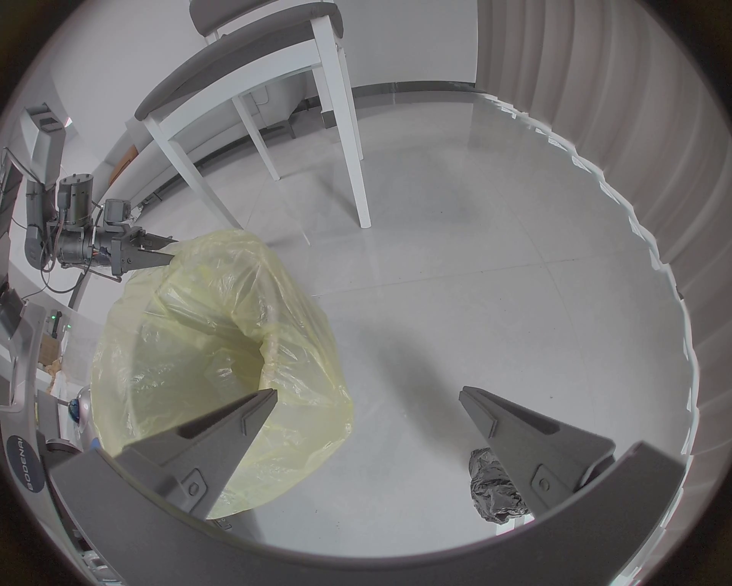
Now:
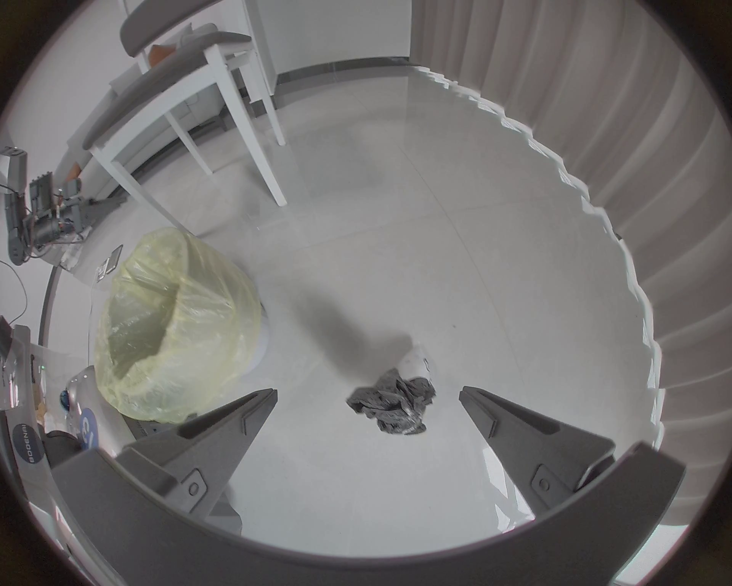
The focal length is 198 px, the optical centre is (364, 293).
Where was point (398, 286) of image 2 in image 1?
[499, 345]
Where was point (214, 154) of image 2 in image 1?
[281, 160]
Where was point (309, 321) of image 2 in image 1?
[396, 375]
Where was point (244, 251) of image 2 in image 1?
[316, 275]
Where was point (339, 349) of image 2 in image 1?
[429, 413]
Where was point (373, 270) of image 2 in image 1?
[473, 323]
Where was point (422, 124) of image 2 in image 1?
[504, 156]
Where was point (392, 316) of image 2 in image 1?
[492, 380]
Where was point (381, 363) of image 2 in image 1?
[475, 437]
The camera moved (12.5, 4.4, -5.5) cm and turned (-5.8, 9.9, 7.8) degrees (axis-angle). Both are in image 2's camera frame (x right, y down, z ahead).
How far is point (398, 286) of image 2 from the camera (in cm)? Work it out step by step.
Match in image 1: (499, 345)
Lens distortion: too large to triangulate
Depth ~ 40.5 cm
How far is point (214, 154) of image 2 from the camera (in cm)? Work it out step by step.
Match in image 1: (281, 160)
Lens distortion: too large to triangulate
Depth ~ 68.3 cm
